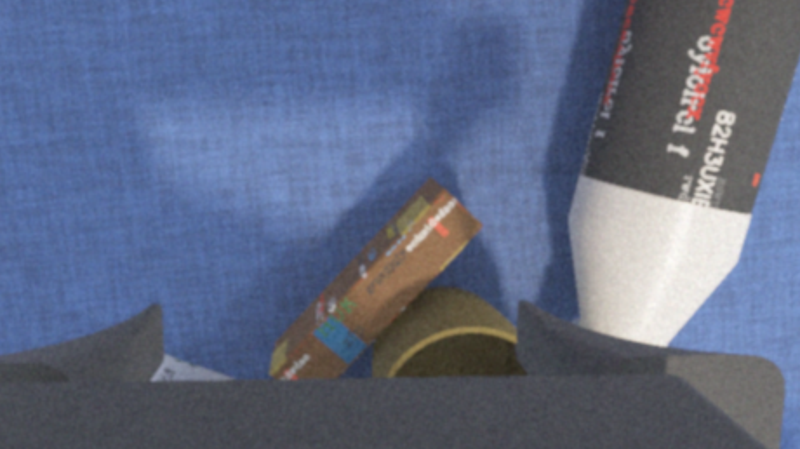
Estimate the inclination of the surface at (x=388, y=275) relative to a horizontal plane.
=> 0 degrees
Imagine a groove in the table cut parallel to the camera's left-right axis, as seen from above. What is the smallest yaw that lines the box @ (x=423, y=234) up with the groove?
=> 47 degrees
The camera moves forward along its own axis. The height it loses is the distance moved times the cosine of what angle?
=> 13 degrees
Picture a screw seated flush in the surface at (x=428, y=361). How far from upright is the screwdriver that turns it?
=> 0 degrees
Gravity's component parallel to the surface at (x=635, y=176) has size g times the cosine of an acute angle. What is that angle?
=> 44 degrees
